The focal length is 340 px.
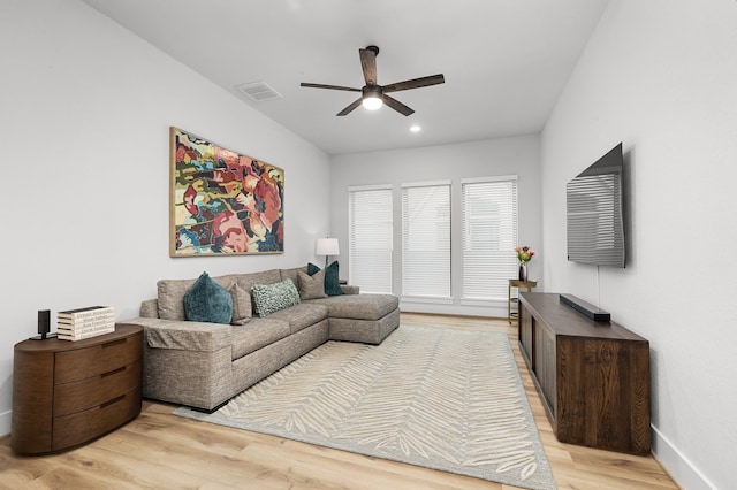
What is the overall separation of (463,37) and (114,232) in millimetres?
3263

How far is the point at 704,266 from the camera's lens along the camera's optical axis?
1.47m

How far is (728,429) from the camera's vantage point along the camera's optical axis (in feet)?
4.38

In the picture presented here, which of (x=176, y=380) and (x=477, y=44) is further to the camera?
(x=477, y=44)

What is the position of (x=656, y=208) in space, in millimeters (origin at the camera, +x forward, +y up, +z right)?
(1857, 199, 1584)

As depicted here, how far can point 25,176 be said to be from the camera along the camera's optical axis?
213 centimetres

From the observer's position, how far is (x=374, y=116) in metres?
4.57

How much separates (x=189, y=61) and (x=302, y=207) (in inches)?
101

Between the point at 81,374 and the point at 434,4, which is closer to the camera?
the point at 81,374

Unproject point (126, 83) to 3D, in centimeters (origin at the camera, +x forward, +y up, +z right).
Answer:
(275, 131, -197)

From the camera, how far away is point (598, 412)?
6.31 feet

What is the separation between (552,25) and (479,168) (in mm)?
2902

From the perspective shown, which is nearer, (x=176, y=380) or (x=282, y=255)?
(x=176, y=380)

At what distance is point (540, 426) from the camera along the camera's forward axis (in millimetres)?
2166

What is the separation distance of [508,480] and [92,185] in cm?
327

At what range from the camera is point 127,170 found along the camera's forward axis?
9.07 ft

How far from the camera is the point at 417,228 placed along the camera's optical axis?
5965 millimetres

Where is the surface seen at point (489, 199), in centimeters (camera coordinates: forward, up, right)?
(554, 75, 199)

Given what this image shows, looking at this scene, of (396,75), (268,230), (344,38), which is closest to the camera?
(344,38)

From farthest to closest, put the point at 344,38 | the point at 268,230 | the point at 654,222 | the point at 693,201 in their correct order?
the point at 268,230 → the point at 344,38 → the point at 654,222 → the point at 693,201

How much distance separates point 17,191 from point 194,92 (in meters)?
1.82

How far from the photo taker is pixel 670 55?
1709 mm

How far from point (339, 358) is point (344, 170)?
384cm
